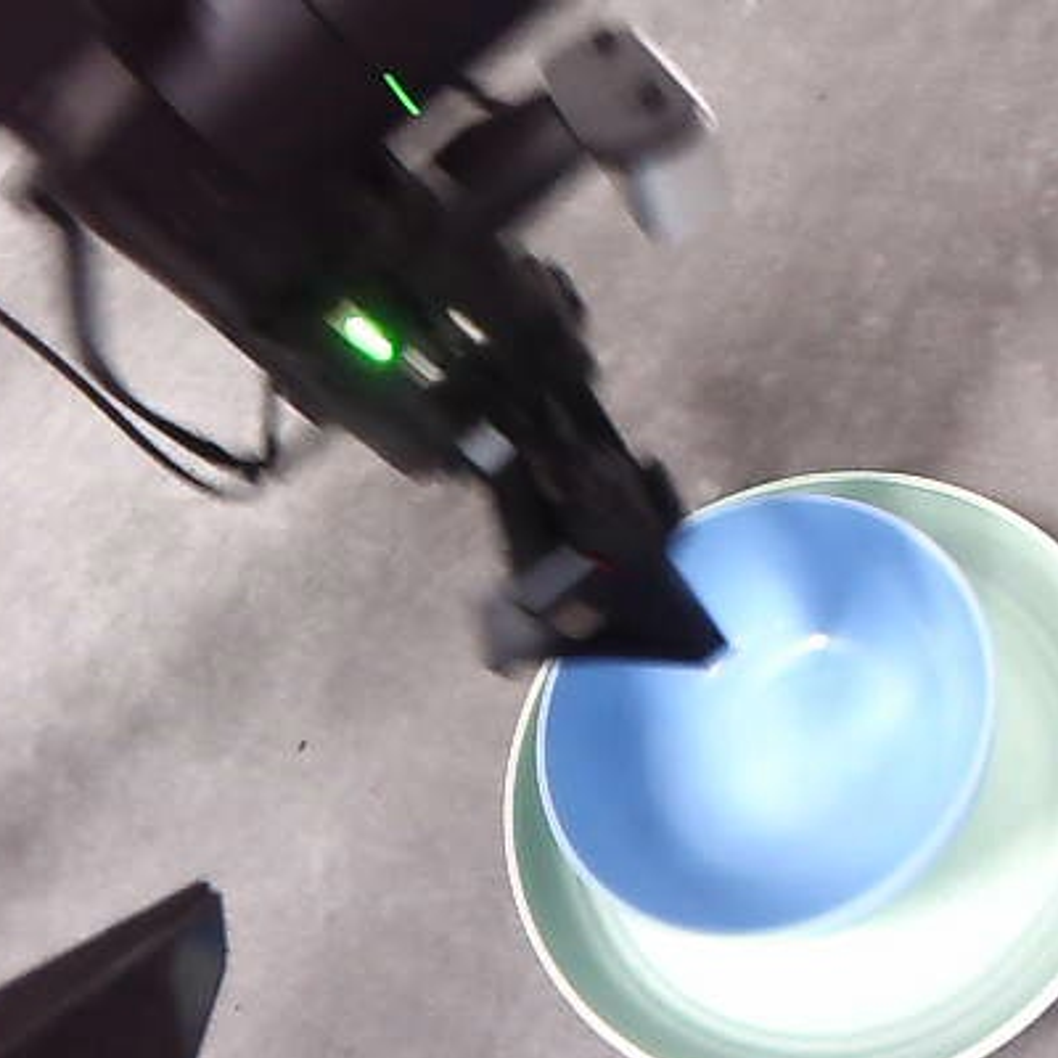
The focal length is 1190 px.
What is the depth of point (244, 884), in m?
0.45
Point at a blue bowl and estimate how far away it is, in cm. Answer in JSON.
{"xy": [773, 728], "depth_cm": 38.9}
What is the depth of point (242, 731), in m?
0.48
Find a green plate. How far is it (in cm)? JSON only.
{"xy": [1040, 847], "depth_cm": 34.1}
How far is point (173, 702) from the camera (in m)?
0.51
